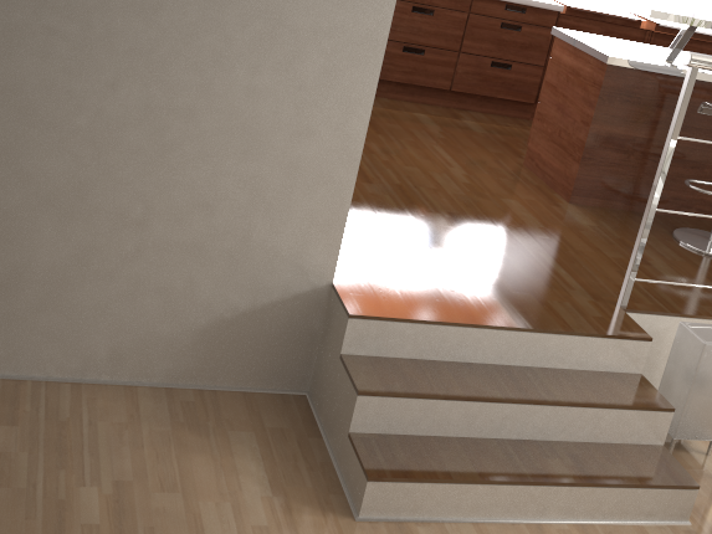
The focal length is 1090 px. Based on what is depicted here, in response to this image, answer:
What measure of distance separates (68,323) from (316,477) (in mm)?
985

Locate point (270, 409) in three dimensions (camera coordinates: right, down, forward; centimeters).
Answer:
(-30, 50, 396)

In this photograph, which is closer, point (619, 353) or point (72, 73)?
point (72, 73)

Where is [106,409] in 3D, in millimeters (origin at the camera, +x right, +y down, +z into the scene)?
(-830, 467, 3740)

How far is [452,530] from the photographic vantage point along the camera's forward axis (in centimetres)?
351

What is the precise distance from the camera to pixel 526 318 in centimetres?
403

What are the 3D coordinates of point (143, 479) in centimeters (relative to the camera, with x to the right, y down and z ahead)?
(-64, 64, 342)

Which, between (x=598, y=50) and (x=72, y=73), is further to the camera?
(x=598, y=50)

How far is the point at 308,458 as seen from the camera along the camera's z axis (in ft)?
12.2

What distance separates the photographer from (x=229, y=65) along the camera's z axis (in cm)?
352

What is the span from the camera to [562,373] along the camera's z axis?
158 inches

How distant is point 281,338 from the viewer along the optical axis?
13.1 ft

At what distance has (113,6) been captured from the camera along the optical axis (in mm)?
3359

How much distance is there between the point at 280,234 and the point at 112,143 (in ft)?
2.17

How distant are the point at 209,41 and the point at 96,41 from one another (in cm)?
35

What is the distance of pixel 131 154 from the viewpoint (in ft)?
11.7

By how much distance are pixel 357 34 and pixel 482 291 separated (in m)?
1.16

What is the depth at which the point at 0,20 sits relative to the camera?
330 centimetres

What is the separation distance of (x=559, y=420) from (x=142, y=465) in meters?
1.41

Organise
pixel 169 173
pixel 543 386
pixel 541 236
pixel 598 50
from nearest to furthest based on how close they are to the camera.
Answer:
pixel 169 173, pixel 543 386, pixel 541 236, pixel 598 50

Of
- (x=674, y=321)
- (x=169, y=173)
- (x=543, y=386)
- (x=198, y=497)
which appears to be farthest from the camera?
(x=674, y=321)

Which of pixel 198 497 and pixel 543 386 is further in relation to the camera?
pixel 543 386

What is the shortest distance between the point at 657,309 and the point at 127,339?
6.84 ft
